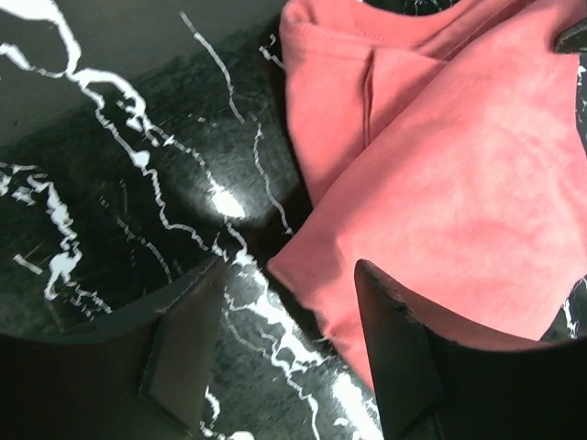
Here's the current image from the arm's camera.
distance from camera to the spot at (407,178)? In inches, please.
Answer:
6.8 inches
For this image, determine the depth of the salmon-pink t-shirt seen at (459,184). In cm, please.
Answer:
18.5 centimetres
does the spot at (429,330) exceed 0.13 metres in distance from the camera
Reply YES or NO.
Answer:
NO
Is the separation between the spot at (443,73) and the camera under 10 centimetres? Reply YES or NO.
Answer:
NO
